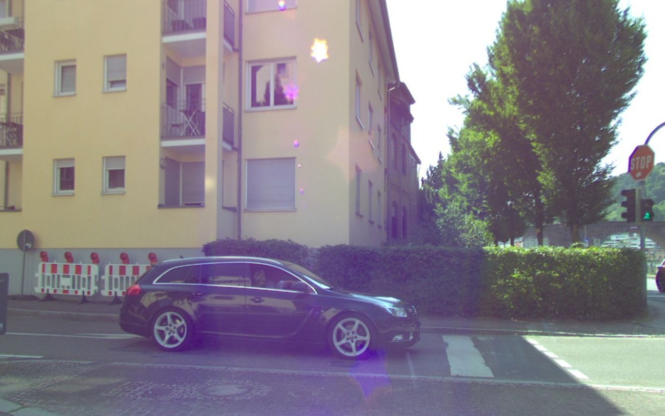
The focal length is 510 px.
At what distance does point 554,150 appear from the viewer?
54.9 feet

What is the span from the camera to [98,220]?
13752 millimetres

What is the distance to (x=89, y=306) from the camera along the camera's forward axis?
12.9 meters

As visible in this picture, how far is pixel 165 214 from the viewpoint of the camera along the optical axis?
13.4 m

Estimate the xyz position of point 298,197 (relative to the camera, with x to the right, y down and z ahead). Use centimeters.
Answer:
(-96, -27, 1411)

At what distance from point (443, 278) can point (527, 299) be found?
1.89 metres

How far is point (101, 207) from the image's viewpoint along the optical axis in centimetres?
1374

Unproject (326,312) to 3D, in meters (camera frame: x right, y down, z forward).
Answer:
(-0.09, 1.43, 7.16)

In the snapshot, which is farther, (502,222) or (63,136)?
(502,222)

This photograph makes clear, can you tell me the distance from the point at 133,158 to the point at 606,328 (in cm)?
1198

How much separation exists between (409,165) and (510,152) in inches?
464

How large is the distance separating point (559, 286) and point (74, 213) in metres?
12.5

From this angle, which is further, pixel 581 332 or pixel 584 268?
pixel 584 268

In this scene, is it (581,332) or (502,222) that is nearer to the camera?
(581,332)

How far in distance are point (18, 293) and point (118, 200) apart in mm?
4116

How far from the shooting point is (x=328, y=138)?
46.2 ft

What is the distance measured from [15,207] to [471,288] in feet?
46.0

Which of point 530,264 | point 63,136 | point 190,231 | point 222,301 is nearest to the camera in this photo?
point 222,301

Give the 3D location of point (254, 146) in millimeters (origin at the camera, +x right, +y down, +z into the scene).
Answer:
(-2230, -1666, 14449)

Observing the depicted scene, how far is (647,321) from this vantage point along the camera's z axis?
1146 centimetres

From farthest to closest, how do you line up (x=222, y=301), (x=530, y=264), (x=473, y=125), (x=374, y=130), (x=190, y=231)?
(x=473, y=125), (x=374, y=130), (x=190, y=231), (x=530, y=264), (x=222, y=301)

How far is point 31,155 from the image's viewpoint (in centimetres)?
1432

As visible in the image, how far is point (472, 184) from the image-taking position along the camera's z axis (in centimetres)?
2929
